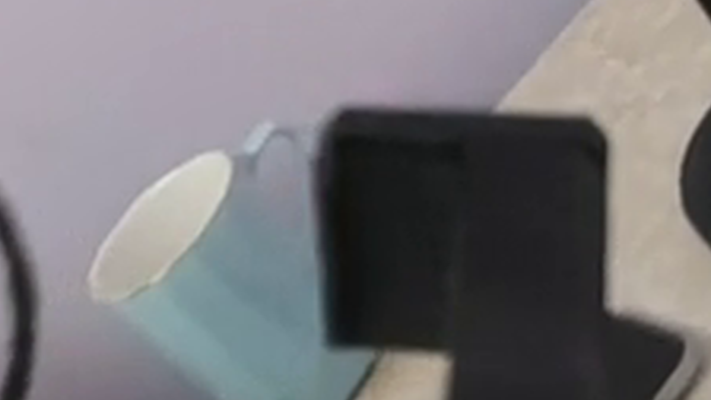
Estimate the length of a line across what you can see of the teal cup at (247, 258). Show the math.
True size: about 12.4 cm
Edges: (159, 182), (373, 366)
Apparent size = sqrt((373 - 159)^2 + (366 - 182)^2) = 282 px
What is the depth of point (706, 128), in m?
0.63
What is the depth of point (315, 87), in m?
0.81
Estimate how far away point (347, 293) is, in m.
0.13
